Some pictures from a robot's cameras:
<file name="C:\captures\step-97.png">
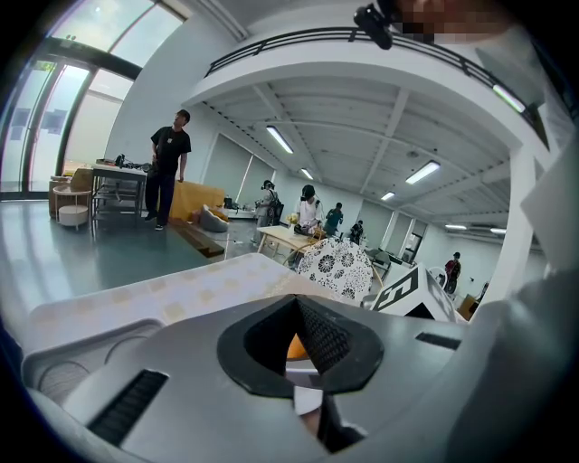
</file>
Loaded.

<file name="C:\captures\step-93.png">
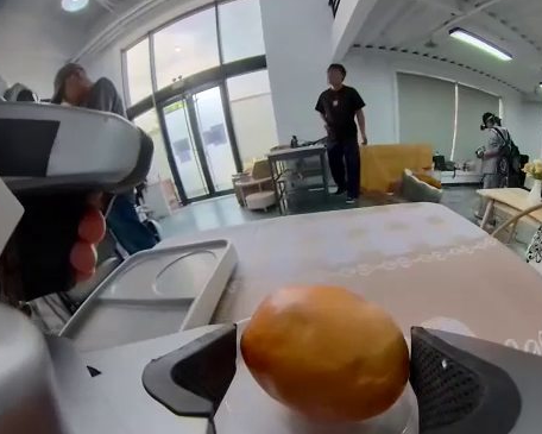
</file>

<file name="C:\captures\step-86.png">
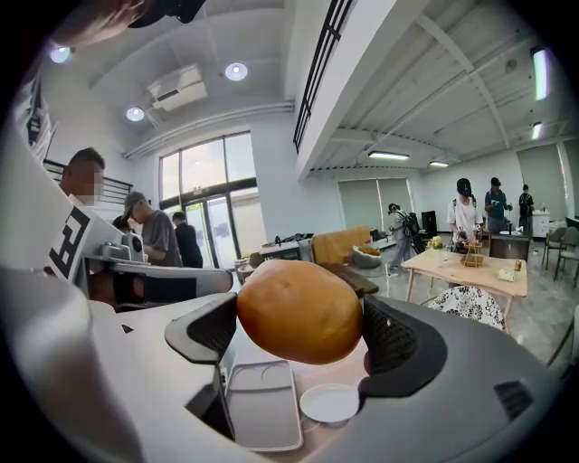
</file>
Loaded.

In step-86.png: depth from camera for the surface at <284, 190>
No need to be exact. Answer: approx. 3.7 m
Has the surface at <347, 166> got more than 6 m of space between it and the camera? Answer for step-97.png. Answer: no
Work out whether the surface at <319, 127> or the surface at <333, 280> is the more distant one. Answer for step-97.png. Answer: the surface at <319, 127>
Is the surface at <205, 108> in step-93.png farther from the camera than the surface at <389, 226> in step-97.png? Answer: no
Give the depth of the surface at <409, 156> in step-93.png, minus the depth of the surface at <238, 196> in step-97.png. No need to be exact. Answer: -1.8 m
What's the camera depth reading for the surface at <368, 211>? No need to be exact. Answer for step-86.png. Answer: approx. 4.2 m
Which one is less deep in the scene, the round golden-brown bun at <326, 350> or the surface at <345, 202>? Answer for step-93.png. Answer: the round golden-brown bun at <326, 350>
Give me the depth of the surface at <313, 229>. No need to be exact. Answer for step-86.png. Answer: approx. 3.9 m
